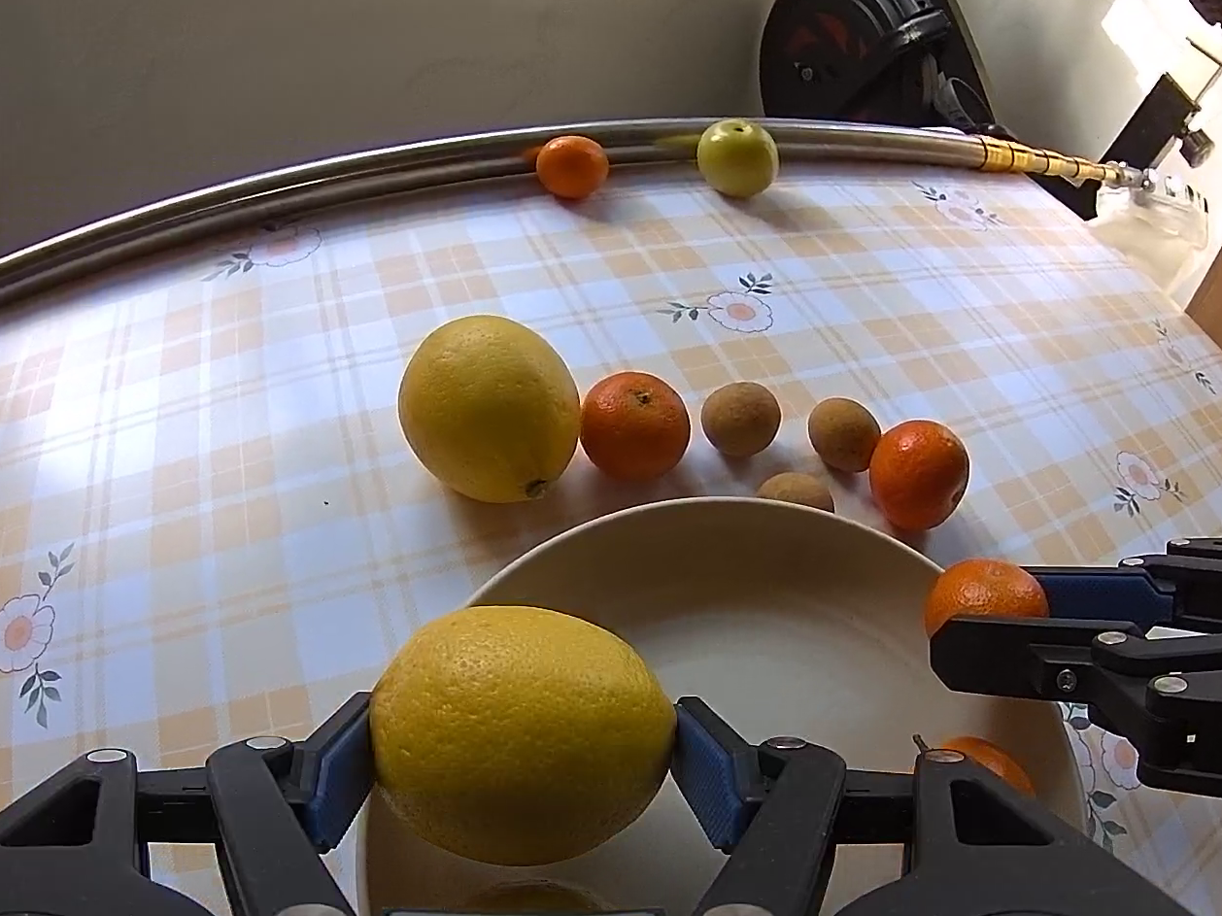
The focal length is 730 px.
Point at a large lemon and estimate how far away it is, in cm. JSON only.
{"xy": [518, 729], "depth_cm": 12.0}
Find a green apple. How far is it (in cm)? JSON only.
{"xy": [739, 158], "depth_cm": 34.9}
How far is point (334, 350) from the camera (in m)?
0.290
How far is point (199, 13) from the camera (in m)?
0.908
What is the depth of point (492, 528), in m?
0.238
